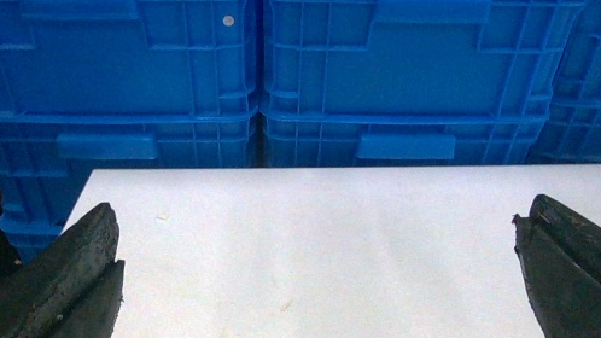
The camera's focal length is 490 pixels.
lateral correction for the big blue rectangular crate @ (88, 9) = left
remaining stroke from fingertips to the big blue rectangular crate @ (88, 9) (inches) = 14
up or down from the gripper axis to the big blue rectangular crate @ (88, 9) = down
